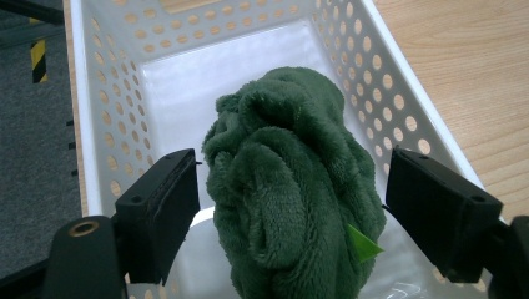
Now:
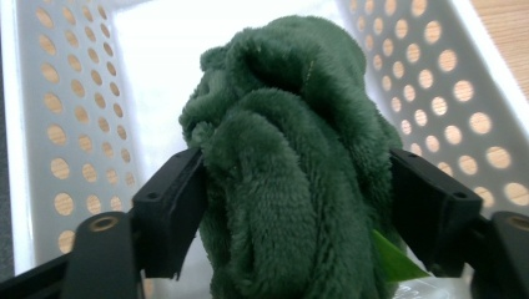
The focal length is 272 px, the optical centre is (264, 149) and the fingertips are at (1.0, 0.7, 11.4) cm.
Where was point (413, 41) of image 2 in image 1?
[376, 87]
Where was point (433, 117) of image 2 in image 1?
[395, 143]
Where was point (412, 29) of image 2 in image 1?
[374, 78]
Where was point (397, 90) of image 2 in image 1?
[369, 122]
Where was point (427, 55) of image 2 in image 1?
[386, 97]
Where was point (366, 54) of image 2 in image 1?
[344, 94]
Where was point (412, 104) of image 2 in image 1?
[380, 132]
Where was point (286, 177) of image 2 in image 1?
[285, 185]
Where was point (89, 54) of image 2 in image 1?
[127, 100]
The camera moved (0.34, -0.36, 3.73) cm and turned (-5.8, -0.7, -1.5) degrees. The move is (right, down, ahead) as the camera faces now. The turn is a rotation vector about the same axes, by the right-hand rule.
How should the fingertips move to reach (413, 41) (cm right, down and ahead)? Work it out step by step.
Same point in image 1: (376, 87)
Lens distortion: small
Corrected for the turn = (376, 87) rotated by (5.8, 0.7, 1.5) degrees = (385, 60)
Shift in x = 385 - 413 = -28 px
Pixels from centre = 385 - 264 = 121 px
Depth = (focal length * move right - pixels from centre * move ahead) / shift = (272 * 0.34 - 121 * 3.73) / (-28) = (92.48 - 451.33) / (-28) = -358.85 / (-28) = 12.8 cm
Right of the camera = (x - centre x) * depth / focal length = (413 - 264) * 12.8 / 272 = 7.0 cm
Down from the camera = (y - centre y) * depth / focal length = (41 - 149) * 12.8 / 272 = -5.1 cm
From the fingertips = (right, down, depth) - fingertips = (7.0, -5.1, 12.8) - (1.0, 0.7, 11.4) = (6.0, -5.8, 1.4) cm
Between the fingers? no
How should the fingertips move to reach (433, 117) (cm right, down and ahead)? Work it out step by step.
Same point in image 1: (395, 143)
Lens distortion: small
Corrected for the turn = (395, 143) rotated by (5.8, 0.7, 1.5) degrees = (401, 119)
Shift in x = 401 - 433 = -32 px
Pixels from centre = 401 - 264 = 137 px
Depth = (focal length * move right - pixels from centre * move ahead) / shift = (272 * 0.34 - 137 * 3.73) / (-32) = (92.48 - 511.01) / (-32) = -418.53 / (-32) = 13.1 cm
Right of the camera = (x - centre x) * depth / focal length = (433 - 264) * 13.1 / 272 = 8.1 cm
Down from the camera = (y - centre y) * depth / focal length = (117 - 149) * 13.1 / 272 = -1.5 cm
From the fingertips = (right, down, depth) - fingertips = (8.1, -1.5, 13.1) - (1.0, 0.7, 11.4) = (7.1, -2.2, 1.7) cm
Between the fingers? no
